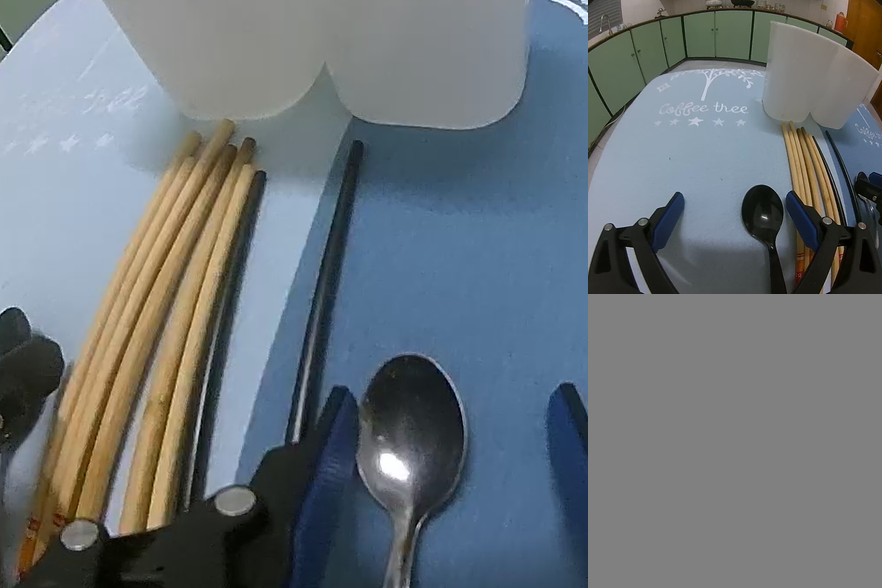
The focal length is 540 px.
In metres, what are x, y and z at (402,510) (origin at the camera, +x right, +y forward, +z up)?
(0.022, 0.112, -0.049)

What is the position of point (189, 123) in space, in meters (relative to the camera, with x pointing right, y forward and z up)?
(-0.046, 0.211, 0.068)

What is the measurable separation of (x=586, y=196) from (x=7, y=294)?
0.22m

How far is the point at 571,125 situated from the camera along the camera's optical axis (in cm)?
14.8

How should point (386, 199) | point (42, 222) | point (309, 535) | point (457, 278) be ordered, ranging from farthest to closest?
1. point (42, 222)
2. point (386, 199)
3. point (457, 278)
4. point (309, 535)

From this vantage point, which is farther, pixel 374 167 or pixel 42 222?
pixel 42 222

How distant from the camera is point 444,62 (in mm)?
139

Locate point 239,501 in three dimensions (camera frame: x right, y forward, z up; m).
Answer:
(-0.011, 0.085, -0.034)

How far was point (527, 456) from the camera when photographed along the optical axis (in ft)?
0.37

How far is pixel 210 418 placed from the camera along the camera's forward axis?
5.76 inches

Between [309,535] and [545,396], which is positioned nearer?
[309,535]

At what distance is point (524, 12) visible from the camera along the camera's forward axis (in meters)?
0.13

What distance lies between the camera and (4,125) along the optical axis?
0.931 feet

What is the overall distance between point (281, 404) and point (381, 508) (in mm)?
38

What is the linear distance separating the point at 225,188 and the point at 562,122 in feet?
0.37

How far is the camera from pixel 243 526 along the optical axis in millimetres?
80

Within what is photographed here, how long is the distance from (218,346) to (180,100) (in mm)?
105

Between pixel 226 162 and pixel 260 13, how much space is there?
0.179ft

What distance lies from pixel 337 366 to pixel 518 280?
5.3cm

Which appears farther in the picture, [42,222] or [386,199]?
[42,222]

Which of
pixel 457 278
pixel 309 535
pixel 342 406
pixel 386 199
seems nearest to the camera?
pixel 309 535

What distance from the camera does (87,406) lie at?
0.521 ft

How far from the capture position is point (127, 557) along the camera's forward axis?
0.263 feet
